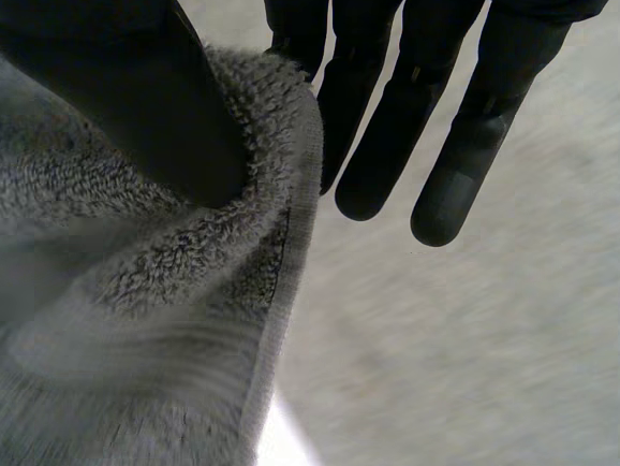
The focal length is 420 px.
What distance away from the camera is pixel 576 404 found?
22.77 inches

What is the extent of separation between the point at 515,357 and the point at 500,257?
142 mm

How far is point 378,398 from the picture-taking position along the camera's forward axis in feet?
2.111

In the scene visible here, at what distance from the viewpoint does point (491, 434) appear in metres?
0.603

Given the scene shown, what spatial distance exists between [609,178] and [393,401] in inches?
17.22

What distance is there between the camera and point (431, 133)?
2.080ft

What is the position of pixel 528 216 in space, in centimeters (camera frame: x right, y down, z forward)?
(30.9, -2.4, 59.9)

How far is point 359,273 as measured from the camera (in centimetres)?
65.5

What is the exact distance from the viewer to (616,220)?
572 millimetres

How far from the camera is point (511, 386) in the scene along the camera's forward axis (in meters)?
0.599

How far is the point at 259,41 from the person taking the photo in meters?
0.704

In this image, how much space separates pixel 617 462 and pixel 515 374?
0.163 m

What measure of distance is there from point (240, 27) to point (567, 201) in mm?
579

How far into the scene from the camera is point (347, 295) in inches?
25.93

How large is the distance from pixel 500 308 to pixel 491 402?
5.29 inches

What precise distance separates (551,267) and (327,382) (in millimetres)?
369

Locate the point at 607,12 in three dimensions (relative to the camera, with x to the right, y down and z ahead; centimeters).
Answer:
(40.9, -30.3, 58.0)

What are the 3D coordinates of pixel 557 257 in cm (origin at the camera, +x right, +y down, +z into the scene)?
(34.4, 3.4, 58.9)
